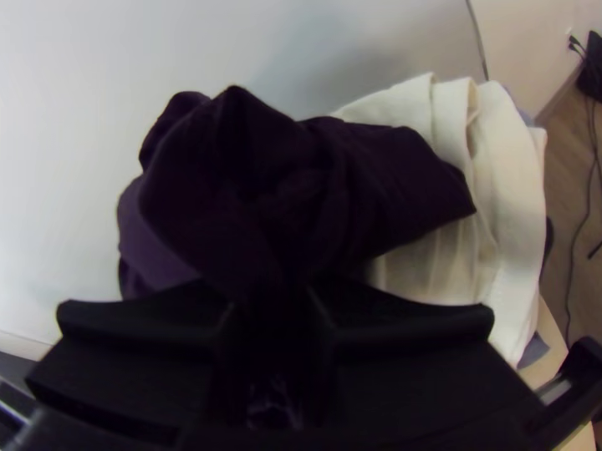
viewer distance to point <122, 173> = 40.9 centimeters
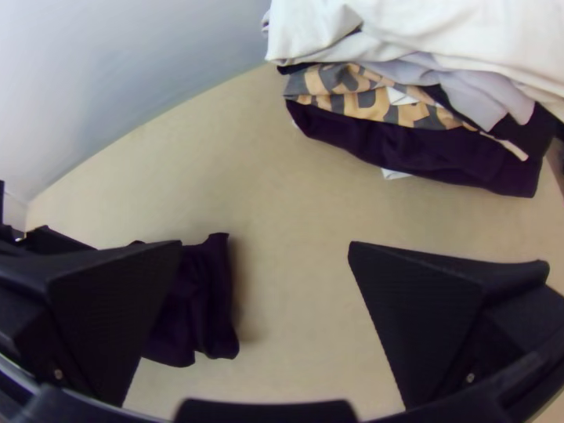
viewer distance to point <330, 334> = 26.9 centimeters
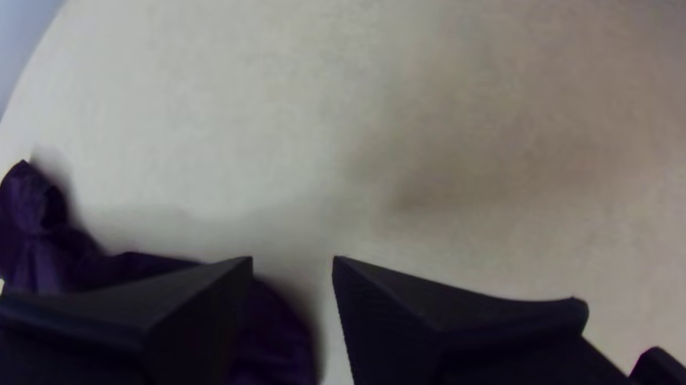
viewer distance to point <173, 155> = 17.0 centimeters
